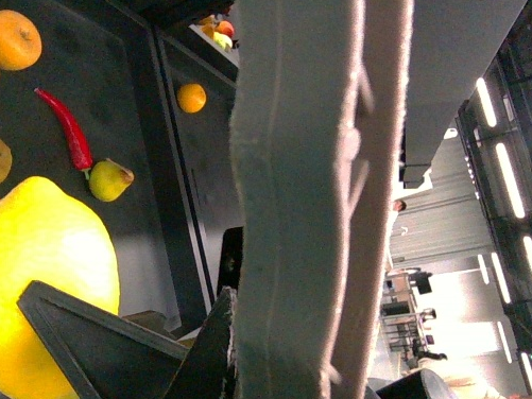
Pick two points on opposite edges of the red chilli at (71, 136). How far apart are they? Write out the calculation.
Actual size ≈ 13.8 cm
Opposite edges: (48, 92), (89, 168)
Size in the image = sqrt((89 - 48)^2 + (168 - 92)^2) = 86 px
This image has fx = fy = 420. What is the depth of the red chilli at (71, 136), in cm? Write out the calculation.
Distance from the camera = focal length * actual size / size in the image = 420 * 13.8 / 86 = 67.4 cm
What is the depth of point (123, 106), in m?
0.897
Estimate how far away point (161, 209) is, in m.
0.910
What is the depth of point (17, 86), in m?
0.641
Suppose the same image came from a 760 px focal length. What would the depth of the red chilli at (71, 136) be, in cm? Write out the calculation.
Distance from the camera = focal length * actual size / size in the image = 760 * 13.8 / 86 = 122.0 cm
